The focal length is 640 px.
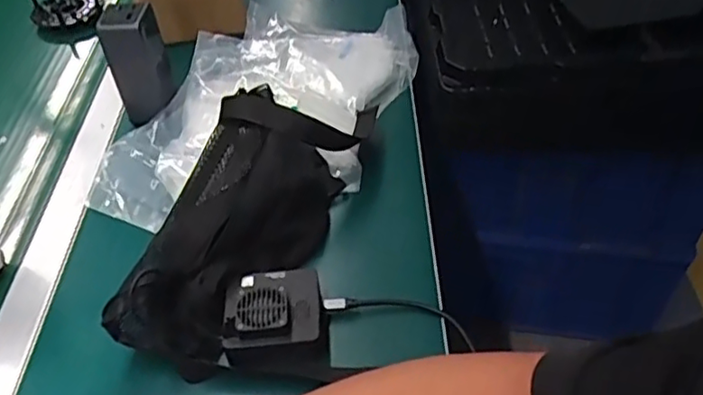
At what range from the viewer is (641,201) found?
1.099 metres

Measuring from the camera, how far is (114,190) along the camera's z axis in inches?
24.86

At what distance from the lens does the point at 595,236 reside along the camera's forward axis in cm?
116.1

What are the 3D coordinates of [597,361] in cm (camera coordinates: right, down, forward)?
(13.7, 9.1, 35.4)

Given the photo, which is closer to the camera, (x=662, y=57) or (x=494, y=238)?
(x=662, y=57)

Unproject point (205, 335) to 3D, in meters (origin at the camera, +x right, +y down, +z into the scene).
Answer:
(-0.114, 0.108, 0.498)

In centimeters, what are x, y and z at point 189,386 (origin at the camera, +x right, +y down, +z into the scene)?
(-12.7, 14.9, 50.2)

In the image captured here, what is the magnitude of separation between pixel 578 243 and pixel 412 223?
25.22 inches

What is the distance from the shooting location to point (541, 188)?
1.068 metres

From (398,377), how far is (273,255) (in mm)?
208

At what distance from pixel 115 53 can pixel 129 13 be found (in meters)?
0.043

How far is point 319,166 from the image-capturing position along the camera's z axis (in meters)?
0.622

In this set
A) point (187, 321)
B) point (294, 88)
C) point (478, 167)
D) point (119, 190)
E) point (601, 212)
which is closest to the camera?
point (187, 321)

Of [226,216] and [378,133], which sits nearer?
[226,216]

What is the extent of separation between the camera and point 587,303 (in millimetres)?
1274

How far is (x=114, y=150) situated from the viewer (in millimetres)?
677

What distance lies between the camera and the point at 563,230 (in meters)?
1.151

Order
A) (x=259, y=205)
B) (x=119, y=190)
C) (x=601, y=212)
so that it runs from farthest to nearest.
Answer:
(x=601, y=212), (x=119, y=190), (x=259, y=205)

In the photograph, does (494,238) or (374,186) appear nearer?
(374,186)

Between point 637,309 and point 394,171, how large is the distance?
860 mm

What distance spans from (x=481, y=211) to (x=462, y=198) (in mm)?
57

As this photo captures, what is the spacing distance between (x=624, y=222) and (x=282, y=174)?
2.571 feet

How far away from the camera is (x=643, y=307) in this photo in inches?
50.34
